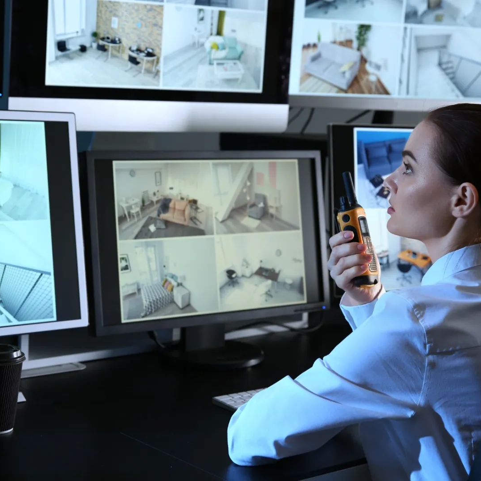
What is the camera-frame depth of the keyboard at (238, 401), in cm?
121.7
